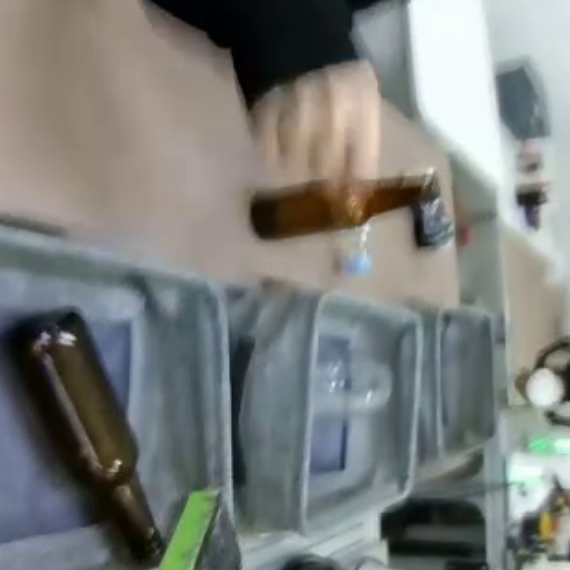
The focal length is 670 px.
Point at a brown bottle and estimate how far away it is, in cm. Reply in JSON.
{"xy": [56, 352], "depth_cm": 42.0}
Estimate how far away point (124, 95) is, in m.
0.538
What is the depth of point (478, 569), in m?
1.979
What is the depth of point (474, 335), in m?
1.102
